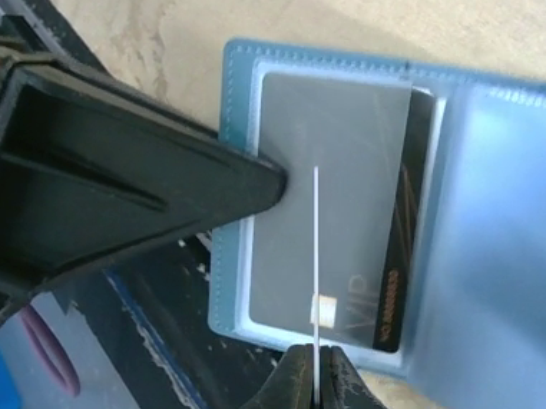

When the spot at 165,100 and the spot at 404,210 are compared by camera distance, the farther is the spot at 165,100.
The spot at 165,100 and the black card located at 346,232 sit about 13.9 cm from each other.
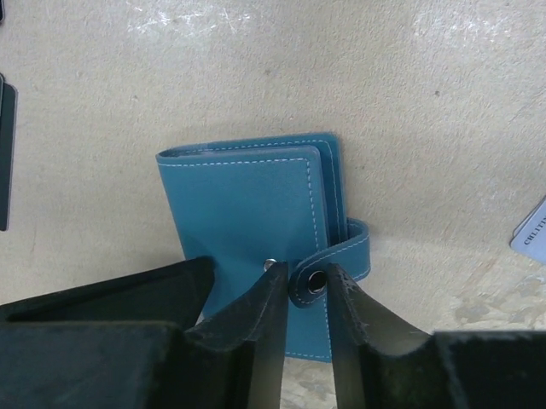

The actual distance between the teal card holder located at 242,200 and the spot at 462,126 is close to 9.4 cm.
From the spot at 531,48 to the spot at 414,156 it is 5.7 cm.
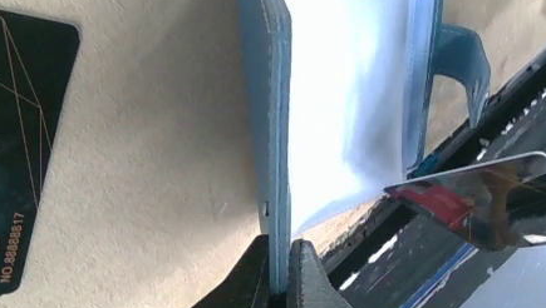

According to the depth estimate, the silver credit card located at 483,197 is 18.6 cm from the camera.
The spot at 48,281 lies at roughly 17.5 cm from the camera.
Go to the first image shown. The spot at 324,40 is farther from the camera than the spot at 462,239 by 4.4 cm.
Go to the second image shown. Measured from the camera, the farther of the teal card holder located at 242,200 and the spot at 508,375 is the teal card holder located at 242,200.
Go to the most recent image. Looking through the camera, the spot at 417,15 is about 18.4 cm away.
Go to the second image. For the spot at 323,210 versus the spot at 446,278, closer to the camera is the spot at 323,210.
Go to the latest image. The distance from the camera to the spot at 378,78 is 18.9 cm.
